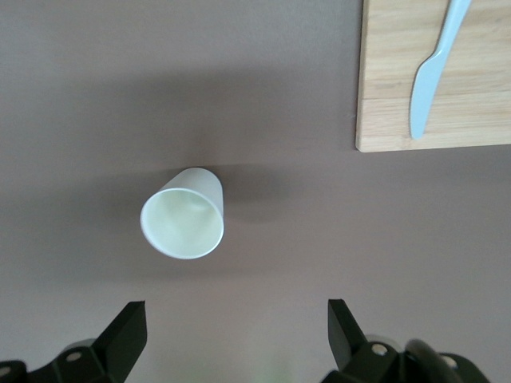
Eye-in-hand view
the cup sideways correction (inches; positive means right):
-2.7
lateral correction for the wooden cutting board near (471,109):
right
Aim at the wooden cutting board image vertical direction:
up
